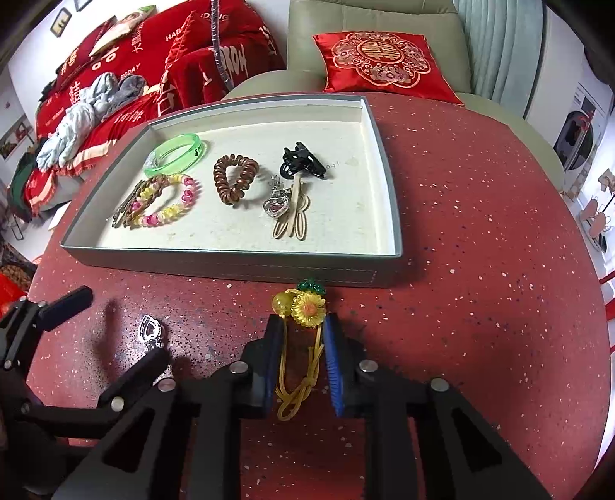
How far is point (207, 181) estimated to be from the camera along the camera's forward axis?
0.659 ft

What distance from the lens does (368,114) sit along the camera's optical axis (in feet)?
0.655

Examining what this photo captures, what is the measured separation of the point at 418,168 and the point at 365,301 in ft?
0.482

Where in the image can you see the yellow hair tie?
(299,348)

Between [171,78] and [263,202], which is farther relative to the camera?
[171,78]

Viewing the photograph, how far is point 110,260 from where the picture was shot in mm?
145

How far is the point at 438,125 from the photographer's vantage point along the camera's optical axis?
0.834 ft

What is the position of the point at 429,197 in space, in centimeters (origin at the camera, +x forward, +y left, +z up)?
(18.0, -10.4, 4.5)

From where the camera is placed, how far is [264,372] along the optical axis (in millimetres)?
75

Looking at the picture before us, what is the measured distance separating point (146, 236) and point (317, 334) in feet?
0.538

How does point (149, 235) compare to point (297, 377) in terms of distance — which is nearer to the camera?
point (297, 377)

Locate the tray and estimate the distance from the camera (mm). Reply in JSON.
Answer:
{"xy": [238, 265], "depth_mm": 129}

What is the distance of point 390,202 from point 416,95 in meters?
0.604

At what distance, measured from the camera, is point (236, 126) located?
262 millimetres

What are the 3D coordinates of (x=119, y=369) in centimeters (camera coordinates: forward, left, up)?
(11.4, 13.5, -8.3)

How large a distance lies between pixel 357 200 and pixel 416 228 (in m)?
0.050

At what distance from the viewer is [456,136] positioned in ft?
0.788

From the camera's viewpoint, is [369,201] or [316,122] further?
[316,122]

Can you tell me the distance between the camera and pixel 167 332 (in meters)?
0.131
